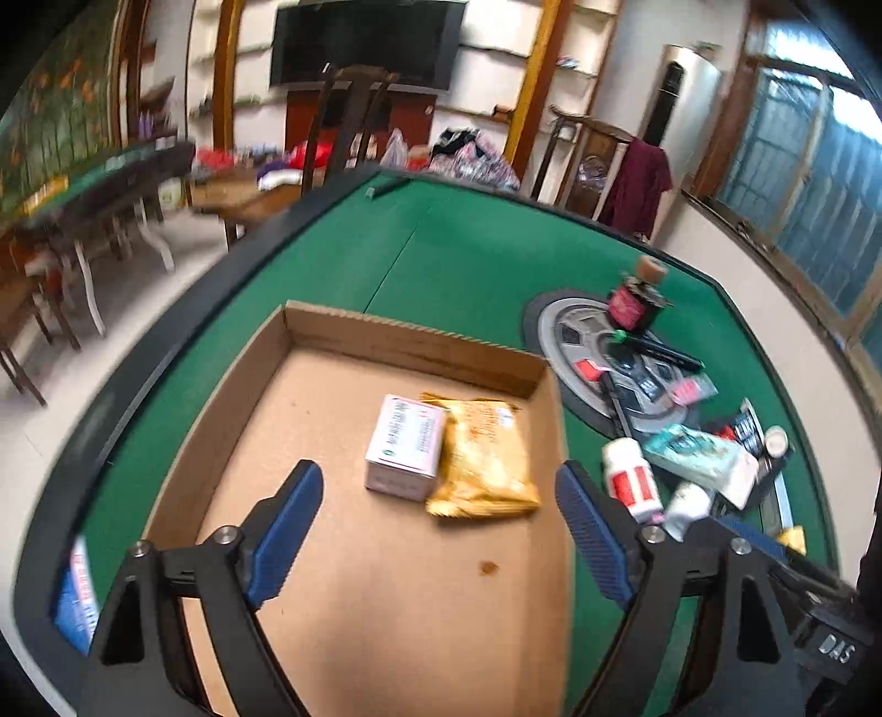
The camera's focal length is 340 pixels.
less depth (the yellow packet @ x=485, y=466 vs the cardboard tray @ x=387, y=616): The cardboard tray.
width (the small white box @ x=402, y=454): 3 cm.
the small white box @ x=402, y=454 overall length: 5 cm.
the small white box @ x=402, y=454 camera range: 16 cm.
